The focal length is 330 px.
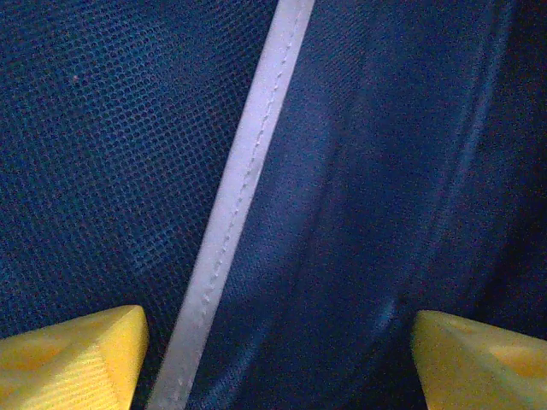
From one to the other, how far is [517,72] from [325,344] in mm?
120

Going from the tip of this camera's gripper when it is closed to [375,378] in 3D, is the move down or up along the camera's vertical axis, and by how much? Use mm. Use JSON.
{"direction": "down", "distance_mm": 22}

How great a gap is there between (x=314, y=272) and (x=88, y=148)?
0.078 meters

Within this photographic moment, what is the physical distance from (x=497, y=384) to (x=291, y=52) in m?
0.089

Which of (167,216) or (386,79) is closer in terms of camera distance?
(167,216)

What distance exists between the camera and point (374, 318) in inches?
4.26

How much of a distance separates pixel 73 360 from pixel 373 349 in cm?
8.5

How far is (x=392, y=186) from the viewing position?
0.115 metres

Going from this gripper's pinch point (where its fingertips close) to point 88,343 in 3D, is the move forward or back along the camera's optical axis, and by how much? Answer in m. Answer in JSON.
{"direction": "back", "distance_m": 0.024}

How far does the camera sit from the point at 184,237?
3.65 inches

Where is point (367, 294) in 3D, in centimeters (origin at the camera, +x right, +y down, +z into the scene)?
(3.1, 3.0, 11.0)

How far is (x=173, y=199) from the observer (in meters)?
0.093

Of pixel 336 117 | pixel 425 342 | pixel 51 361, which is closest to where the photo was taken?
pixel 51 361

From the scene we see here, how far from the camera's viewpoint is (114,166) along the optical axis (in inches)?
3.61

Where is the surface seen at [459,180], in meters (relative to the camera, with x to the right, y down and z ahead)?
(0.064, -0.008, 0.113)

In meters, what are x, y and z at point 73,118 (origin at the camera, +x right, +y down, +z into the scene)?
(-0.055, -0.024, 0.091)

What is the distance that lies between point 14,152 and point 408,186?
4.68 inches

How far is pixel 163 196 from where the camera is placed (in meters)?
0.093

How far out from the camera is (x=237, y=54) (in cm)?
10.1

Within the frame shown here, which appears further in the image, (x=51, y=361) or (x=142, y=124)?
(x=142, y=124)

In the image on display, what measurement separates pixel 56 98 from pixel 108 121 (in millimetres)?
15

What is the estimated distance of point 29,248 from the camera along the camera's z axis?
8.9 centimetres

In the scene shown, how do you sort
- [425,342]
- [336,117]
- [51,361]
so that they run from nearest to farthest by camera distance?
[51,361] → [425,342] → [336,117]

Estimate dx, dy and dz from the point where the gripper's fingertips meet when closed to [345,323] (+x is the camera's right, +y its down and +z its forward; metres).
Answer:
(0.023, 0.005, 0.016)

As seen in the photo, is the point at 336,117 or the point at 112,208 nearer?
the point at 112,208

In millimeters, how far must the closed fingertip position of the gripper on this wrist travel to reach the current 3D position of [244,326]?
12

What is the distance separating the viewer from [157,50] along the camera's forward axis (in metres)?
0.097
